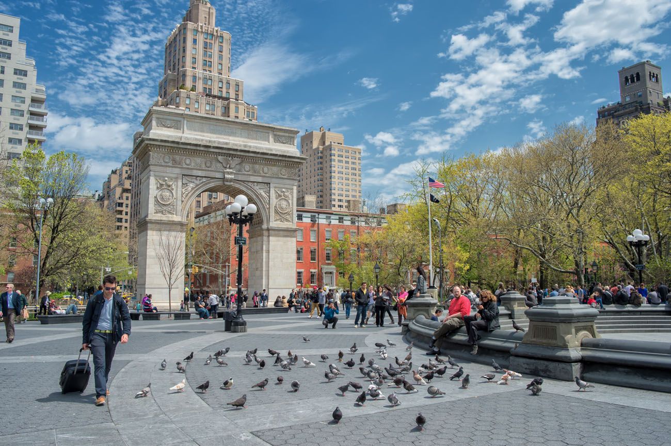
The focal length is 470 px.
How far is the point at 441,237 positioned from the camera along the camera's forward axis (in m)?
39.9

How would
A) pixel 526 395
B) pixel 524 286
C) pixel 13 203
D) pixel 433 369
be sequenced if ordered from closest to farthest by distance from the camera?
pixel 526 395, pixel 433 369, pixel 13 203, pixel 524 286

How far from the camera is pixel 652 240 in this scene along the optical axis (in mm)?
32500

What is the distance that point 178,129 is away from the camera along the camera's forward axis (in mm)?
33938

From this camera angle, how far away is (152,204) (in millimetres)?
32500

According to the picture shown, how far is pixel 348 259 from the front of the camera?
58.2 meters

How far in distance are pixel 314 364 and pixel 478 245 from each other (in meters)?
29.5

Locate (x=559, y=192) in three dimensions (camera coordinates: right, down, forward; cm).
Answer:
(1676, -231, 3544)

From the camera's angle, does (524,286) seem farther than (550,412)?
Yes

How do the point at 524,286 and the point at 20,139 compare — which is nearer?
the point at 524,286

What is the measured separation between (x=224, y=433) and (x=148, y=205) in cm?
2996

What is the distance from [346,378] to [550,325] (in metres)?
3.53

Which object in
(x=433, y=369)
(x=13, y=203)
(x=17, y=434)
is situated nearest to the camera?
(x=17, y=434)

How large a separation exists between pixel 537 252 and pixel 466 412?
31576 mm

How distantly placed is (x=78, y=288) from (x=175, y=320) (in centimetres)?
5336

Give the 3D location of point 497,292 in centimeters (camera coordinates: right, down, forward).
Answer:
(742, 320, 2175)

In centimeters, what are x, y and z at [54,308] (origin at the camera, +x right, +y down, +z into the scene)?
(-1655, 502, 2794)

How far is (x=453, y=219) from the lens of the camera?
41.0m

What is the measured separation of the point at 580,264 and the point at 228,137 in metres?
26.3

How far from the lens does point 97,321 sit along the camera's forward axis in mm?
6746

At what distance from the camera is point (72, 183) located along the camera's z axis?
107 feet

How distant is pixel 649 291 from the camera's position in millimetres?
29859

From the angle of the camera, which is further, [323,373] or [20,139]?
[20,139]
